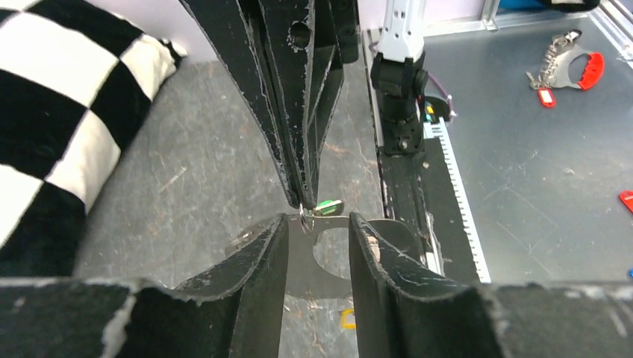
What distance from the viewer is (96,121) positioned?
56.4 cm

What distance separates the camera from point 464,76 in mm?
672

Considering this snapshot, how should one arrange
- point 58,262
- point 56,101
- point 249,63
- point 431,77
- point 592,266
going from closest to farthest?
point 249,63
point 592,266
point 58,262
point 56,101
point 431,77

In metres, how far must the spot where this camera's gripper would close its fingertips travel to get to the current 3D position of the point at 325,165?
0.441

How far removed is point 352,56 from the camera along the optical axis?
0.568 feet

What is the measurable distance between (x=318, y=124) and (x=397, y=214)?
0.375 meters

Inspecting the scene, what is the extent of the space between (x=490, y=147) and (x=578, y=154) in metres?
0.136

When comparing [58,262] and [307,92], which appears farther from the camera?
[58,262]

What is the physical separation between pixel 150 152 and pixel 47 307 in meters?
0.719

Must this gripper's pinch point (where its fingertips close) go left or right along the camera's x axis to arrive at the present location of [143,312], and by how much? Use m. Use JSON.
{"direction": "left", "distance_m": 0.016}

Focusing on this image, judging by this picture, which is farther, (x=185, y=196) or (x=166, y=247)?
(x=185, y=196)

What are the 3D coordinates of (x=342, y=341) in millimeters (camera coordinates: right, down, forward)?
(27, 212, 422)

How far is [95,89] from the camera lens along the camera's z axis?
582 millimetres

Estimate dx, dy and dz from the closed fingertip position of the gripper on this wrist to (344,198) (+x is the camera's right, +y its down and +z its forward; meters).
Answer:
(0.040, 0.011, 0.395)

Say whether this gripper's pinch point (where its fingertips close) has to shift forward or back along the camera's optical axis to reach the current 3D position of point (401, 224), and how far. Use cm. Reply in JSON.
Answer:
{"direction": "forward", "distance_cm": 35.1}

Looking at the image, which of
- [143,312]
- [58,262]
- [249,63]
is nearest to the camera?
[143,312]

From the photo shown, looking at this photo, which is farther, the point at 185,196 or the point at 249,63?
the point at 185,196

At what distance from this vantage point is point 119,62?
25.37 inches

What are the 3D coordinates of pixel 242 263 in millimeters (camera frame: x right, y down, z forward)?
(-22, 23, 88)

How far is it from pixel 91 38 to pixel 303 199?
2.272 feet

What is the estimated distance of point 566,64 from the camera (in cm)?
64.6

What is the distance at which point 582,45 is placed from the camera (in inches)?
26.70

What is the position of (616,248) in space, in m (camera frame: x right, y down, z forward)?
(0.405, 0.094, 0.439)

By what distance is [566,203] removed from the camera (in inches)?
19.05

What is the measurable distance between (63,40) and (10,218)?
1.088 feet

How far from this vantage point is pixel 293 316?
0.447 meters

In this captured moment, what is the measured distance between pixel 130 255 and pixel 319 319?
336mm
